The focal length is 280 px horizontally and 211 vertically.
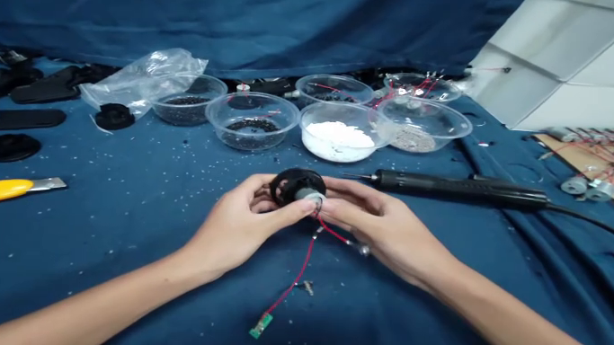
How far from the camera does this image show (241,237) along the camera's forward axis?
0.23 meters

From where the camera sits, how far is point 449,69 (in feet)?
2.01

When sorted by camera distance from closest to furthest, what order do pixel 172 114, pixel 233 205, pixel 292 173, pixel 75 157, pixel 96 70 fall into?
pixel 233 205, pixel 292 173, pixel 75 157, pixel 172 114, pixel 96 70

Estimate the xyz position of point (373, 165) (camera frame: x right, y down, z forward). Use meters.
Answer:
(0.095, -0.015, 0.441)

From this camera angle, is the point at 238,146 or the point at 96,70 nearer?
the point at 238,146

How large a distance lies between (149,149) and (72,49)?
0.37 m

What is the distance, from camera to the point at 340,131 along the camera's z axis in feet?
1.52

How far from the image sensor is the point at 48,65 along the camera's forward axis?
52.1cm

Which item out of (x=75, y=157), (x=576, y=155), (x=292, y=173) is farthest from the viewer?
(x=576, y=155)

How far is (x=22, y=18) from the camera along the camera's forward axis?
394 mm

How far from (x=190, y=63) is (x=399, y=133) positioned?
414 millimetres

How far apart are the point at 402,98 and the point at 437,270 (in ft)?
1.36

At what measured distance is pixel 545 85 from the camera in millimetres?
522

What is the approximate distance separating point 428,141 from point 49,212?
54.4 centimetres

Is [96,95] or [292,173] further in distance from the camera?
[96,95]

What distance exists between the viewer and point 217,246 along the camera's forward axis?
22.5cm

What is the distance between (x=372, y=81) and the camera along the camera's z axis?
66.5cm

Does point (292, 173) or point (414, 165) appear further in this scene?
point (414, 165)

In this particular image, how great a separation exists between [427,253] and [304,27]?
0.46 meters

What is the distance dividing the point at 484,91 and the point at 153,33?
70.5 centimetres

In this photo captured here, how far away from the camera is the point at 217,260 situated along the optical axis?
0.738ft

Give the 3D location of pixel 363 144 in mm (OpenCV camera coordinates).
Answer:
(84, -59, 448)

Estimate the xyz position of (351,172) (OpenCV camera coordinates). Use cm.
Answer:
(6.0, -0.3, 41.7)
